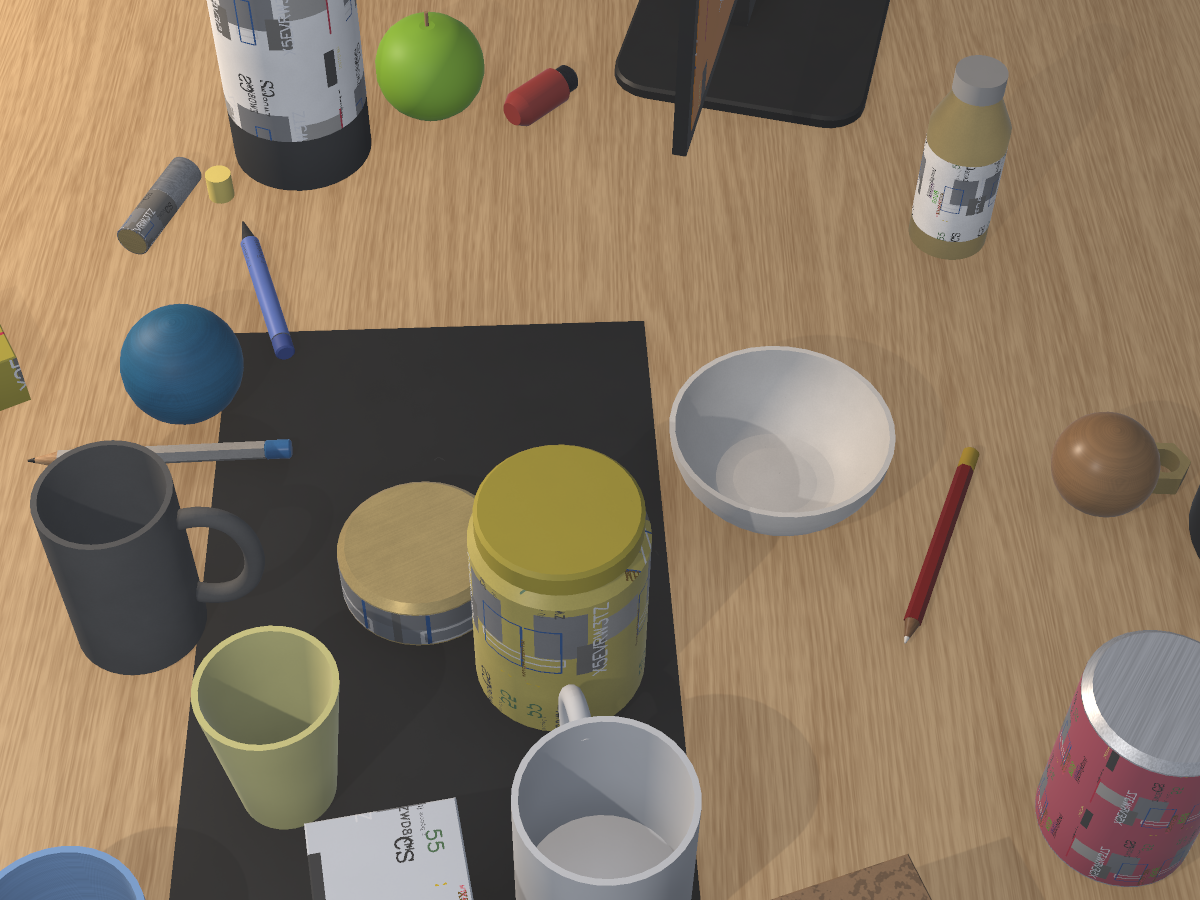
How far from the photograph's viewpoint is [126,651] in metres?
0.89

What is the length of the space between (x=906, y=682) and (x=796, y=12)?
21.33 inches

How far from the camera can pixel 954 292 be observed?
108.9 cm

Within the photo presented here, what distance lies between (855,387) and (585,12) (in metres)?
0.42

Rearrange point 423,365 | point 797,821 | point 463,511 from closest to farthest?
1. point 797,821
2. point 463,511
3. point 423,365

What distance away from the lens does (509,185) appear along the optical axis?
1146 millimetres

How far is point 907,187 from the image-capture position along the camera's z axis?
1.15 m

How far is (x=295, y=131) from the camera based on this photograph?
110.4 centimetres

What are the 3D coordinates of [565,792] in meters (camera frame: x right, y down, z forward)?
(-0.016, 0.157, 0.826)

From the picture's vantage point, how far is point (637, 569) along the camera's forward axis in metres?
0.81

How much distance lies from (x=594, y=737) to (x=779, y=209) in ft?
1.49

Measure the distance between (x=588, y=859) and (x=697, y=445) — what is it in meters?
0.25

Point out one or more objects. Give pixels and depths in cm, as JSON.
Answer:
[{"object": "jar", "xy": [559, 582], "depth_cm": 78.9}, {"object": "cup", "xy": [271, 707], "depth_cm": 85.1}]

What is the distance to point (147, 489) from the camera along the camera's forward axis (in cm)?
88.6

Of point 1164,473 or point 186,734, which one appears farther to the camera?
point 1164,473

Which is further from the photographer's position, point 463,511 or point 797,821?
point 463,511

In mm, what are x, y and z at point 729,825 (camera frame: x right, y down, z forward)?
(62, 179, 857)

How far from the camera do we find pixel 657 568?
3.117ft
